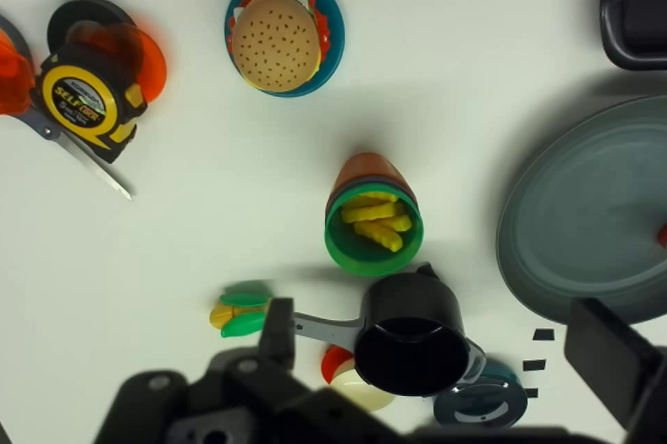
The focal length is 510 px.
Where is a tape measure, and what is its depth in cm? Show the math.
Location: (88, 90)
Endpoints: (64, 128), (118, 64)
Size in the image = sqrt((118 - 64)^2 + (128 - 64)^2) = 84 px
Real size ≈ 6.9 cm
Distance from the camera = focal length * real size / size in the image = 510 * 6.9 / 84 = 41.9 cm
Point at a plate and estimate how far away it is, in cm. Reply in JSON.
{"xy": [661, 160], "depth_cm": 46.4}
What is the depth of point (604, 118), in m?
0.436
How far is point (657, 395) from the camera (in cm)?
9.7
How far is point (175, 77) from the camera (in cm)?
45.2
